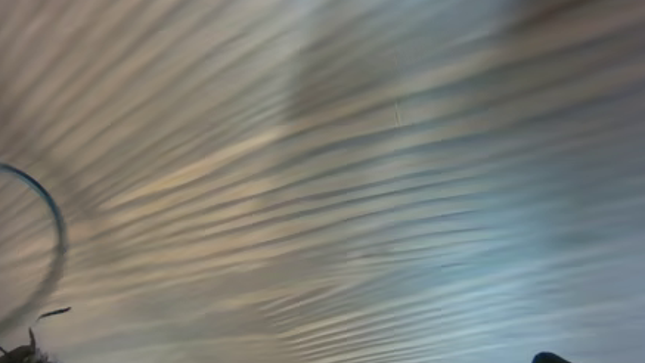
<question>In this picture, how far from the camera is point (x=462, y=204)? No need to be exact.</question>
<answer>17 cm.</answer>
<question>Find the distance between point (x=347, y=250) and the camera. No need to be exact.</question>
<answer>19 cm.</answer>
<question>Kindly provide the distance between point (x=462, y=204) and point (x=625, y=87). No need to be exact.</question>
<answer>6 cm.</answer>
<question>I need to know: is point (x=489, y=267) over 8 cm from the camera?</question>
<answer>Yep.</answer>
